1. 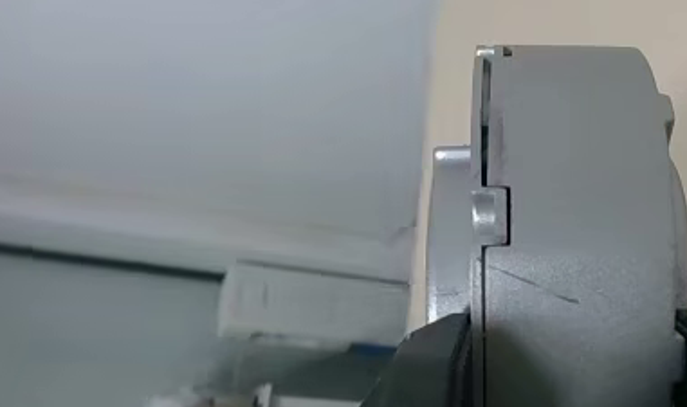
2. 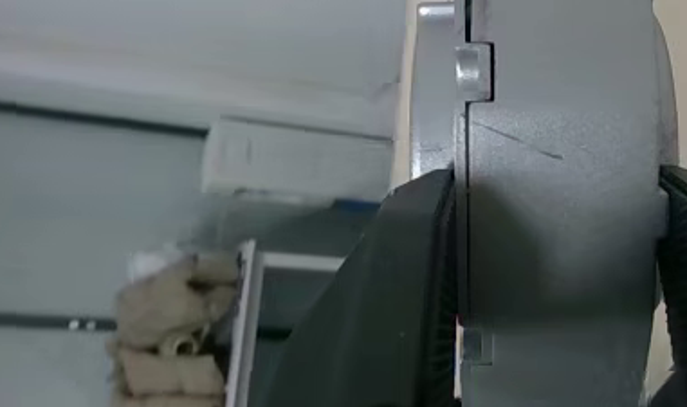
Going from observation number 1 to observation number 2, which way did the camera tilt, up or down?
down
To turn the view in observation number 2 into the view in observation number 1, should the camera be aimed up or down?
up
